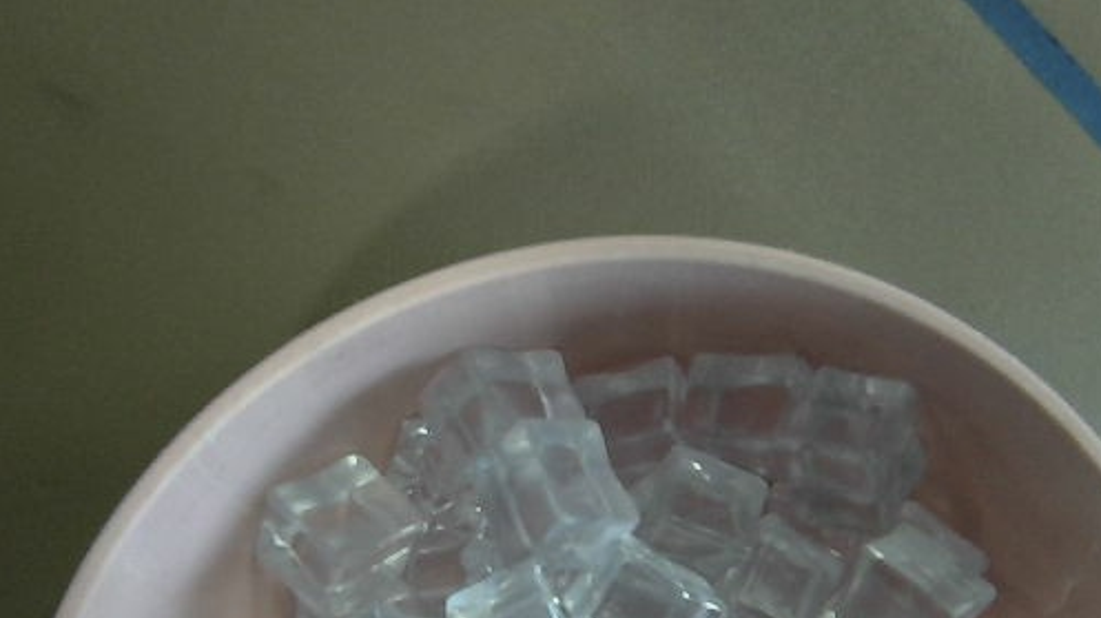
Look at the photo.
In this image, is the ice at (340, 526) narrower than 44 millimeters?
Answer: Yes.
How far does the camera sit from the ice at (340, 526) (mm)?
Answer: 205 millimeters.
